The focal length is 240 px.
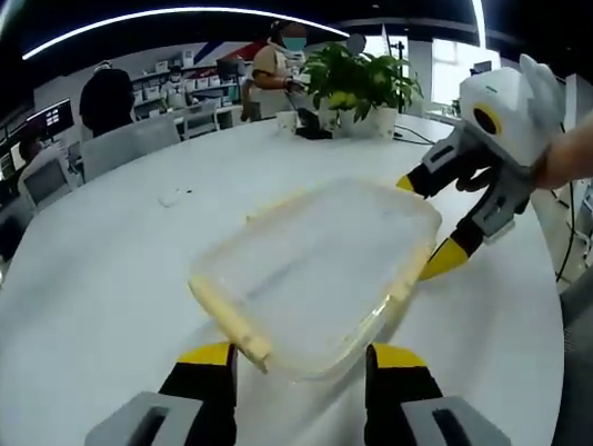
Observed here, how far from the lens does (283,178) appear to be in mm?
416

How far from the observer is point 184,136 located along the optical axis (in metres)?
2.597

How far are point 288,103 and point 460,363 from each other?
1551mm

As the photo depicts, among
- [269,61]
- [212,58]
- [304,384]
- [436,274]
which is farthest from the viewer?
[212,58]

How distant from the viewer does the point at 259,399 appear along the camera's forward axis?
118 mm

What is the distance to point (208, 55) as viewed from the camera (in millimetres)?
4247

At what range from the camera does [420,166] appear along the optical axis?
0.195 meters

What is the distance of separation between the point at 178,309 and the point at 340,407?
155 millimetres

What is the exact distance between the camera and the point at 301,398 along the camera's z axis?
11.9cm

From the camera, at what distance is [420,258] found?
138mm

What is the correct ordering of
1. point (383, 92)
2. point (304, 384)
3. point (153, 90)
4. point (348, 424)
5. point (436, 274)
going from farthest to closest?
point (153, 90) > point (383, 92) > point (436, 274) > point (304, 384) > point (348, 424)

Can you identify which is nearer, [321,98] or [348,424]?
[348,424]

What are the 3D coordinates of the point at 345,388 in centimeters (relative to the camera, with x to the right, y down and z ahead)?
(3.2, 10.7, 12.3)

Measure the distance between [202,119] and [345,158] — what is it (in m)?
2.852

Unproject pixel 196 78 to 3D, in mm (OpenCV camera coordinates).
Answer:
(-2299, -3324, 4277)

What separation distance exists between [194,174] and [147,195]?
0.388ft

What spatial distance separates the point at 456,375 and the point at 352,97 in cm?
66.9

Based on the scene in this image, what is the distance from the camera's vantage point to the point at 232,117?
2.909 meters

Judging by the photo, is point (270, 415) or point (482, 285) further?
point (482, 285)

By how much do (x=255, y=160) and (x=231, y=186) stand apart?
0.469 ft

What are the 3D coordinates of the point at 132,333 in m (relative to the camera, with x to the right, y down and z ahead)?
(-0.148, 0.095, 0.155)

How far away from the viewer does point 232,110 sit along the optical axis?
2879 millimetres

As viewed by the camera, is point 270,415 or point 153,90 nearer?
point 270,415
